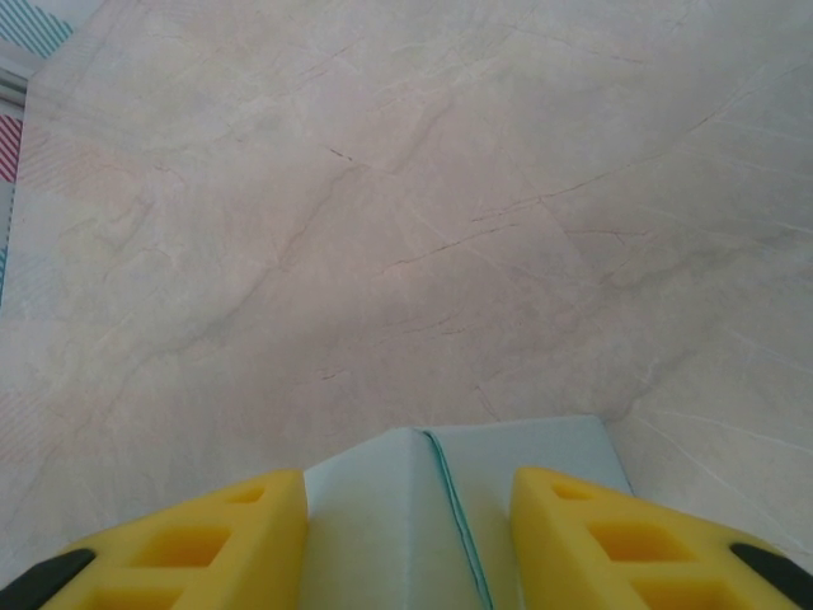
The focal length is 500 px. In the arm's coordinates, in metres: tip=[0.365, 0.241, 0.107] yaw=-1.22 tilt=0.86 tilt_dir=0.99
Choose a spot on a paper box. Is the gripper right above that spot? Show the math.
Paper box: at (431, 508)
Going straight down, the gripper lands at: (408, 494)
Gap right in the image ~ 0.005 m
Gap up in the image ~ -0.002 m
Image right, in the arm's axes = (cos(yaw), sin(yaw)) = (cos(-1.22), sin(-1.22)) = (0.344, -0.939)
Image up, in the arm's axes = (-sin(yaw), cos(yaw)) = (0.939, 0.344)
Move = gap right * image right + gap up * image up = 0.005 * (0.344, -0.939) + (-0.002) * (0.939, 0.344) = (0.000, -0.005) m
New position = tip + move = (0.365, 0.241) + (0.000, -0.005) = (0.365, 0.236) m
Distance to move = sqrt(0.000**2 + (-0.005)**2) = 0.005 m
Lined up (within 0.02 m)? 0.005 < 0.02, so yes
